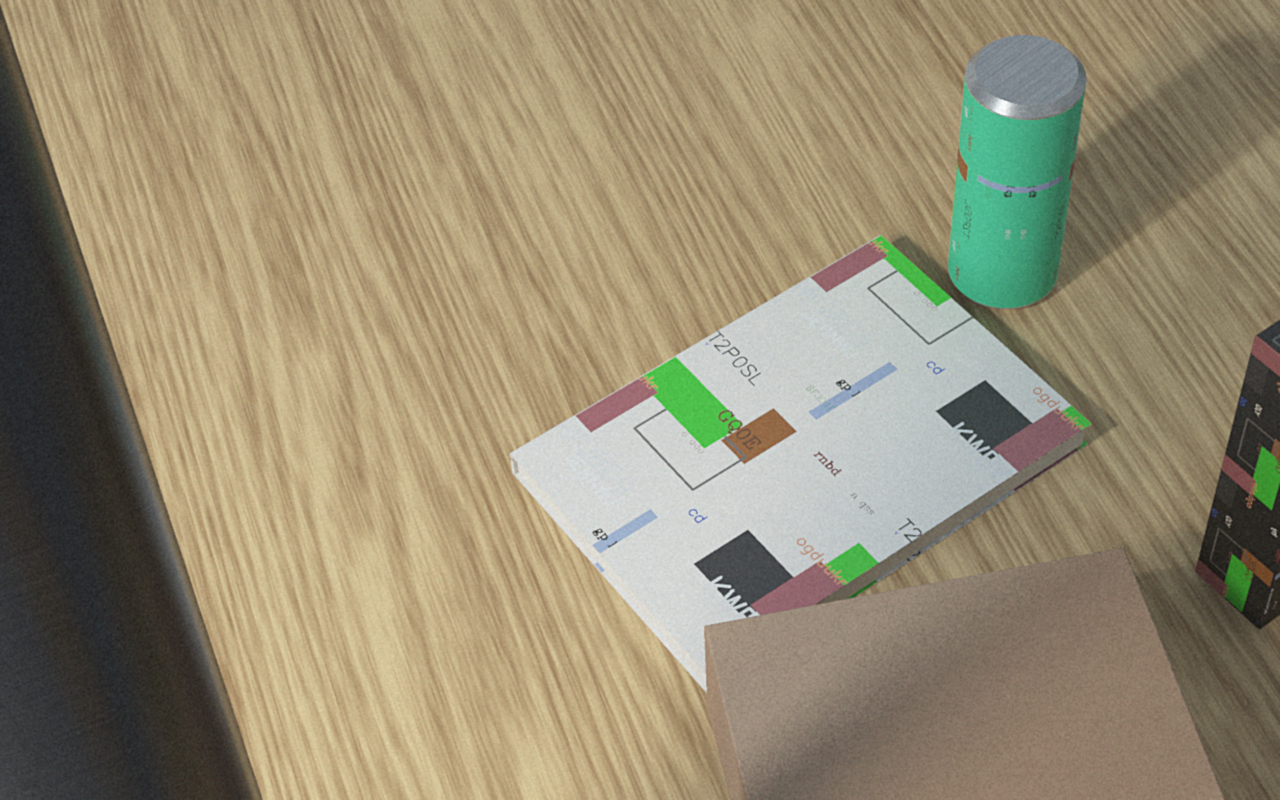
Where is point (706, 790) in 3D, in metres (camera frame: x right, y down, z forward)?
(0.027, 0.161, 0.939)

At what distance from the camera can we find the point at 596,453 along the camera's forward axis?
1.031m

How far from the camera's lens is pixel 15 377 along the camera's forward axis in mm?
474

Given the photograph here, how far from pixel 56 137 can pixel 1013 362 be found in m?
0.514

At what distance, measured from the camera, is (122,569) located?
520 millimetres

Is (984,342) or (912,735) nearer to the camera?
(912,735)

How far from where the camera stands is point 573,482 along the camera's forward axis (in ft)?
3.351

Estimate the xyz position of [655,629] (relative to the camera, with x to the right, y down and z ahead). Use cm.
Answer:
(0.7, 9.9, 98.8)

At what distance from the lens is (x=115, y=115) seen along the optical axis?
1.206 meters

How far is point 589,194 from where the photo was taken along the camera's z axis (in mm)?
1155

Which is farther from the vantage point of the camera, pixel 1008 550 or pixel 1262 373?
pixel 1008 550

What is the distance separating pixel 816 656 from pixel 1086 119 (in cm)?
39.8

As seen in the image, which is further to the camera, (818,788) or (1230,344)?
(1230,344)

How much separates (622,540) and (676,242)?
0.634 ft

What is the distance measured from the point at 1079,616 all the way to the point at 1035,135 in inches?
8.70

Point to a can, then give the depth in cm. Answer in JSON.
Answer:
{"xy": [1014, 169], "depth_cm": 101.6}

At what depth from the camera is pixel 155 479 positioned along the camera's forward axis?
0.544 metres

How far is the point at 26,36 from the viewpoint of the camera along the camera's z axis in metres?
1.249
